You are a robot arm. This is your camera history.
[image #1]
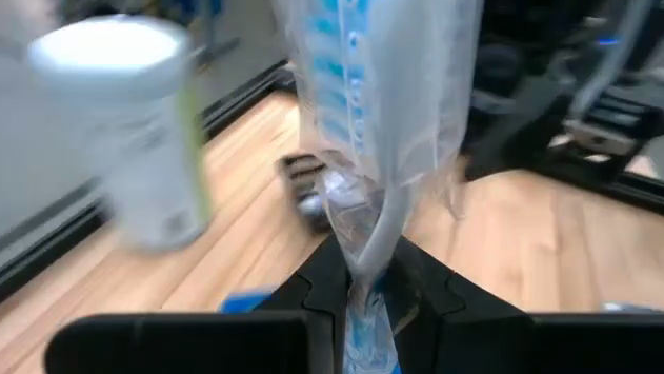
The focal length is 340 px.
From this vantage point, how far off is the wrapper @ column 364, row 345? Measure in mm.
99

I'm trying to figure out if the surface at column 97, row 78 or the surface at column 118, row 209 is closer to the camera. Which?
surface at column 97, row 78

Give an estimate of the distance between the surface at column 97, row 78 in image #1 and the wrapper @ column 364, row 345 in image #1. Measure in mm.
264

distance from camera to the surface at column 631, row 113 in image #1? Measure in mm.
192

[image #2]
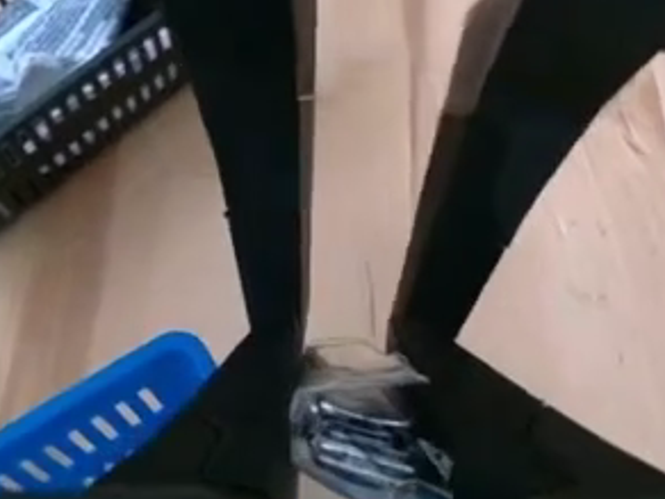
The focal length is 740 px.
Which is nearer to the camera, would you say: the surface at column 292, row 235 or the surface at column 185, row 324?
surface at column 292, row 235

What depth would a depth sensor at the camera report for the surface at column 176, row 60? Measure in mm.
281

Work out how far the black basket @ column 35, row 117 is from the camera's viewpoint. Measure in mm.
239

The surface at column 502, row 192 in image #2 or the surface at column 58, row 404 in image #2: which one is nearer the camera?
surface at column 502, row 192 in image #2

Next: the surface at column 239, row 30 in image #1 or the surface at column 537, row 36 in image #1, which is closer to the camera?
surface at column 537, row 36 in image #1

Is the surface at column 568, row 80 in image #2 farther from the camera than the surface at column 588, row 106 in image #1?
no

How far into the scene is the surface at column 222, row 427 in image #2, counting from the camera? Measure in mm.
71

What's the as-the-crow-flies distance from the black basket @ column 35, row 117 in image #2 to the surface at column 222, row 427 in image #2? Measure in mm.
200

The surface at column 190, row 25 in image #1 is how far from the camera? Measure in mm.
2961

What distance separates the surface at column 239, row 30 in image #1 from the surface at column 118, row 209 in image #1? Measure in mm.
3283

